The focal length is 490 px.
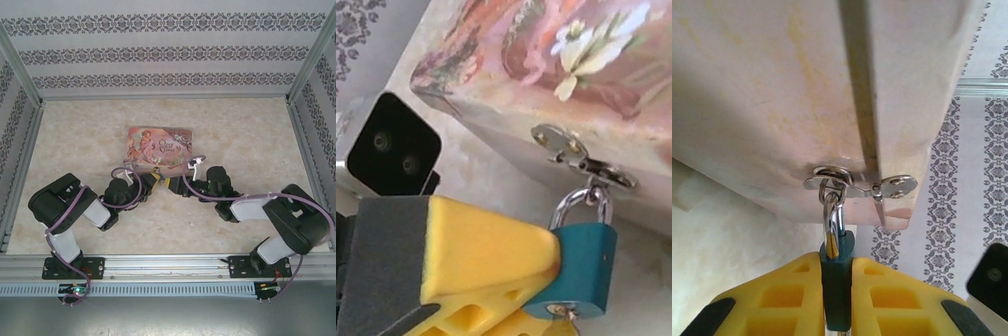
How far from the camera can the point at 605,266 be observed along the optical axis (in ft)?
0.429

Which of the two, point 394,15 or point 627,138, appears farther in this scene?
point 394,15

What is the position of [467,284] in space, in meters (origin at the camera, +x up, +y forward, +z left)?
(-0.030, 0.125, 0.010)

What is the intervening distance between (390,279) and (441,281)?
1.9 cm

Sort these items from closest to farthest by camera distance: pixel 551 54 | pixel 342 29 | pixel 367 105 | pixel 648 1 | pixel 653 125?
1. pixel 653 125
2. pixel 648 1
3. pixel 551 54
4. pixel 367 105
5. pixel 342 29

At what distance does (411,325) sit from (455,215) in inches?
1.26

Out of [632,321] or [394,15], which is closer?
[632,321]

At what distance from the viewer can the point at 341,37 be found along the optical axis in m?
0.674

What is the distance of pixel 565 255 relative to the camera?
0.135m

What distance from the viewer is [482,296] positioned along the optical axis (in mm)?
127

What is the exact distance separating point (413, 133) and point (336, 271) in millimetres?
76

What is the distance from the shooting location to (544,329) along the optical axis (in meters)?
0.144

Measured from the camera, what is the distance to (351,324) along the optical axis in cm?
13.3

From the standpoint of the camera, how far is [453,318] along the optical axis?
0.131 metres

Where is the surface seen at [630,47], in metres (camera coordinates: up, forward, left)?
(0.031, 0.132, -0.032)

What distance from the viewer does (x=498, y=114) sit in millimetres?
173

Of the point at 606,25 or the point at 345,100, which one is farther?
the point at 345,100

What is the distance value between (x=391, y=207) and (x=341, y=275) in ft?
0.097

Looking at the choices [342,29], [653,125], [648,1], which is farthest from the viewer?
[342,29]

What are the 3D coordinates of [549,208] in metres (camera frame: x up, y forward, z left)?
(-0.023, 0.277, -0.025)

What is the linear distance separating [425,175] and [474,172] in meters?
0.138

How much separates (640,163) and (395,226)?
2.83 inches

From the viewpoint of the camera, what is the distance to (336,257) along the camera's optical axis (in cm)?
16.6
